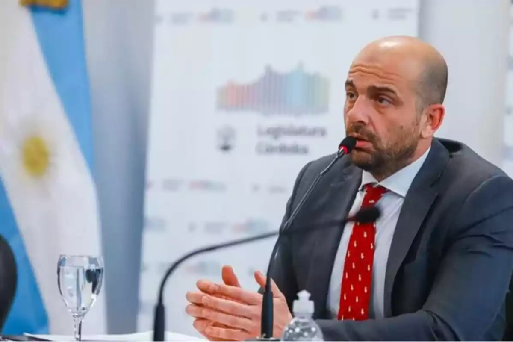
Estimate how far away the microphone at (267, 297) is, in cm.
558.4
